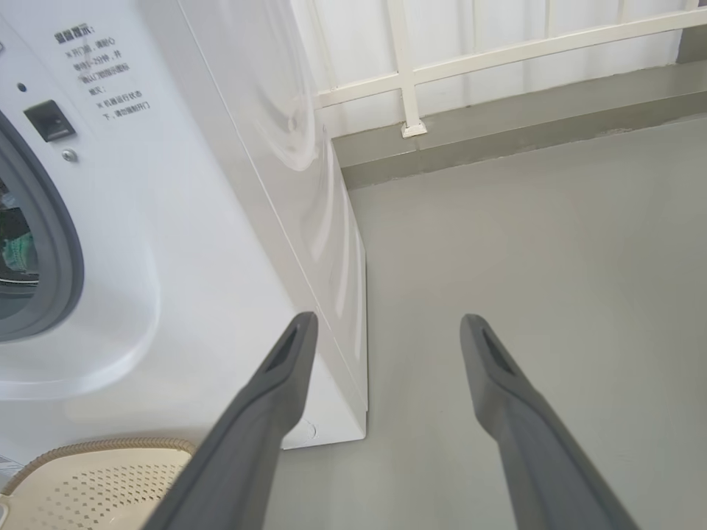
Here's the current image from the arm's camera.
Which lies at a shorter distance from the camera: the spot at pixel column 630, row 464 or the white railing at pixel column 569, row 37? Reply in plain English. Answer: Between the white railing at pixel column 569, row 37 and the spot at pixel column 630, row 464, the nearer to the camera turns out to be the spot at pixel column 630, row 464.
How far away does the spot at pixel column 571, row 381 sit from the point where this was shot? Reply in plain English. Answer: In this image, the depth of the spot at pixel column 571, row 381 is roughly 435 millimetres.
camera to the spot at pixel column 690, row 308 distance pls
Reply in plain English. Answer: The depth at the spot at pixel column 690, row 308 is 449 millimetres.
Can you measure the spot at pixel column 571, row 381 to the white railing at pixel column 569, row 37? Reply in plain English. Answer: The real-world distance between the spot at pixel column 571, row 381 and the white railing at pixel column 569, row 37 is approximately 795 millimetres.
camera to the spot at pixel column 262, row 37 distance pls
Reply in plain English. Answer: From the viewpoint of this photo, the spot at pixel column 262, row 37 is 337 millimetres away.
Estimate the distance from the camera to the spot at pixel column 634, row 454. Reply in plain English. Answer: In camera coordinates, the spot at pixel column 634, row 454 has a depth of 356 millimetres.
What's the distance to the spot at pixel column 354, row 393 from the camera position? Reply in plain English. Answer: The spot at pixel column 354, row 393 appears at a camera distance of 443 millimetres.
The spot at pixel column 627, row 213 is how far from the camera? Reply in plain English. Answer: The z-distance from the camera to the spot at pixel column 627, row 213 is 611 millimetres.
